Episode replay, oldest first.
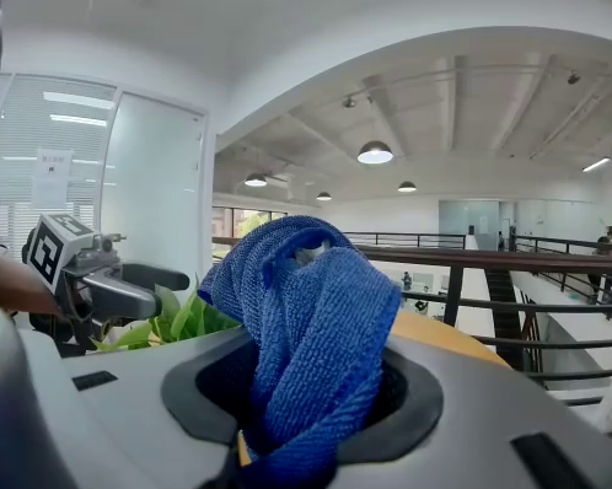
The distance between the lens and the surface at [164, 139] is 1.34 m.
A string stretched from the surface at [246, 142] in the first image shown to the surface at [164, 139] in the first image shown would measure 3.33 m.
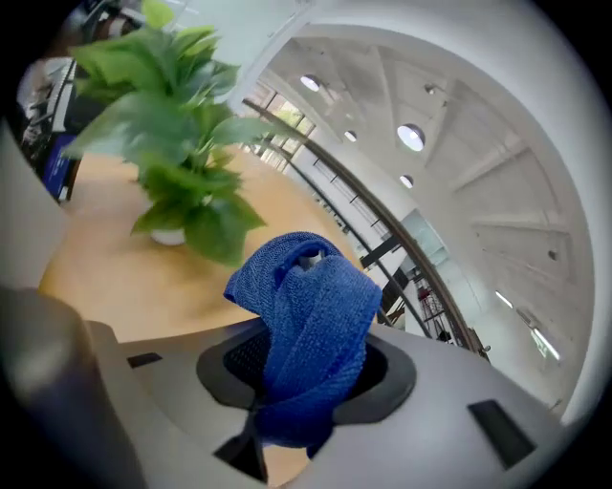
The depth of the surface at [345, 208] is 6.55 m.
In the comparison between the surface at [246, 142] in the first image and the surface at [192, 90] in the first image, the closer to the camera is the surface at [192, 90] in the first image.
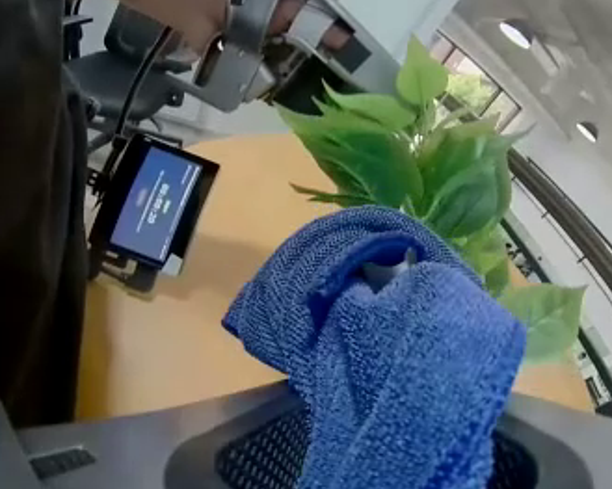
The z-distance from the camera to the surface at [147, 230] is 0.26 m.
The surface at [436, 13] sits 1.28 m from the camera.
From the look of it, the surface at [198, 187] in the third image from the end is 1.68 m from the camera.
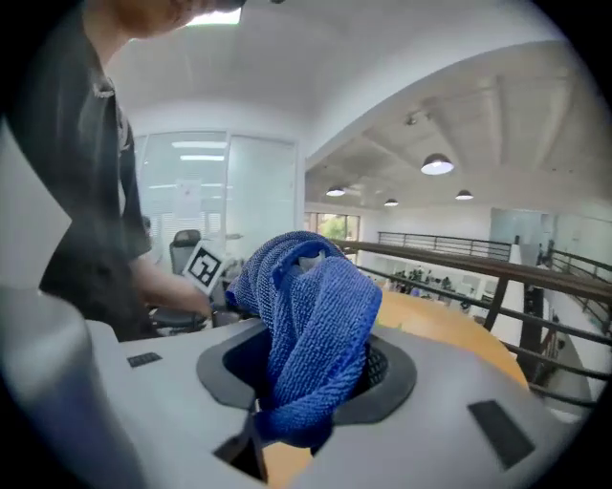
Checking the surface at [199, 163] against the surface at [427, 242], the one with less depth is the surface at [199, 163].
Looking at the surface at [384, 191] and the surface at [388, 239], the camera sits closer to the surface at [384, 191].
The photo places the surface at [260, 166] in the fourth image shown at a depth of 1.71 m.
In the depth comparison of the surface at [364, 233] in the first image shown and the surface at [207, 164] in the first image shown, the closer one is the surface at [207, 164] in the first image shown.
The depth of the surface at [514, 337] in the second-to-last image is 0.06 m.
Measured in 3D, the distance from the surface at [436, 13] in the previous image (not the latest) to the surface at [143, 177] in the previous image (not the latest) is 1.90 m.
